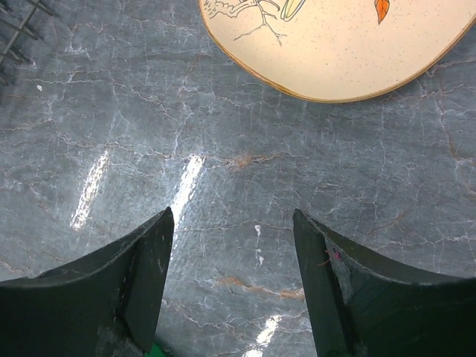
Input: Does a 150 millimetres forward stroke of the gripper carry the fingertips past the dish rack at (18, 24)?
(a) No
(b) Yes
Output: a
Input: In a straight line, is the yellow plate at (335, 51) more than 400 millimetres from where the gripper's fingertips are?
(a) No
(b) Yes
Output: a
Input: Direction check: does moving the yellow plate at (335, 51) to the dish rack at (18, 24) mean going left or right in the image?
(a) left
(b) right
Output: a
